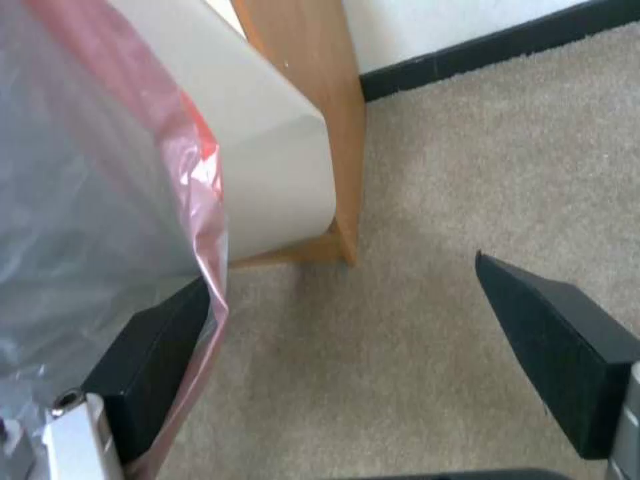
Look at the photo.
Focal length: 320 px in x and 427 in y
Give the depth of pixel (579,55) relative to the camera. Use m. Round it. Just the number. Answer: 0.57
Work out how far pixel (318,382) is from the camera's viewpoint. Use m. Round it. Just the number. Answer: 0.49
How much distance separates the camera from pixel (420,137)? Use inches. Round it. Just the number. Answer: 25
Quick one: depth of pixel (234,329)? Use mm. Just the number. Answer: 589
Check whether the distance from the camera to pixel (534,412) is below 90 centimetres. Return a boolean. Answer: true
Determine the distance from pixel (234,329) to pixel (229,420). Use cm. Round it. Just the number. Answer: 12
